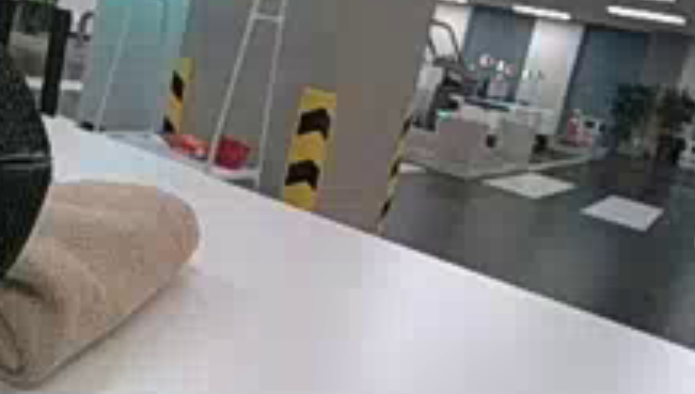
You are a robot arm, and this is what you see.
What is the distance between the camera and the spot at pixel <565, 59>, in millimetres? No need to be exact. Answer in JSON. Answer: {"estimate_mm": 8937}
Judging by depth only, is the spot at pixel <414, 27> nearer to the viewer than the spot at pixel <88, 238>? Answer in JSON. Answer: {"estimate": false}
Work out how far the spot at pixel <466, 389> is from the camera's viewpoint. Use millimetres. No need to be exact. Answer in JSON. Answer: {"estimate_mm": 382}
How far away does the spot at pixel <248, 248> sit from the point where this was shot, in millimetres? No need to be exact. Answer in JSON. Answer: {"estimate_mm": 526}
